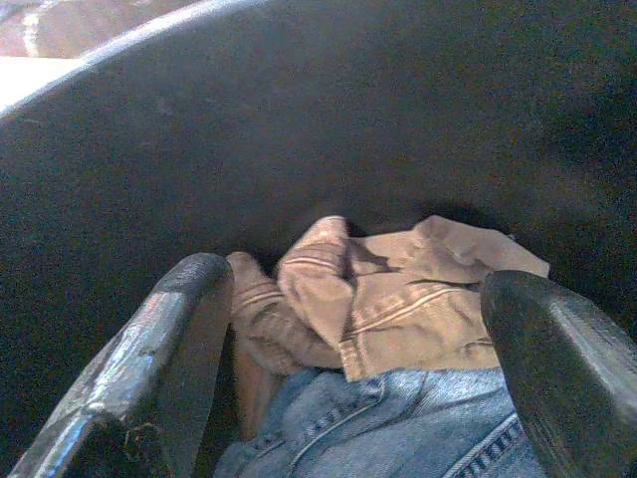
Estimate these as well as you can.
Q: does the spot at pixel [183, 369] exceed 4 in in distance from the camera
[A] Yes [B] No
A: B
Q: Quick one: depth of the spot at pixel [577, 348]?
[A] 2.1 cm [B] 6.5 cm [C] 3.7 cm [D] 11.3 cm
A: B
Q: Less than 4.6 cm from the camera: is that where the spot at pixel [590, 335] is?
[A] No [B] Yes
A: A
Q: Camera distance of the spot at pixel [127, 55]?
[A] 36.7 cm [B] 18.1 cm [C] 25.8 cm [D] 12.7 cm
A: B
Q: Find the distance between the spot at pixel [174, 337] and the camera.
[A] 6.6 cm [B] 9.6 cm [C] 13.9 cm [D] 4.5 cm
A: A
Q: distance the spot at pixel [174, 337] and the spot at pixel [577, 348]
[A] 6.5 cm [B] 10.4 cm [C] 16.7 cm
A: A
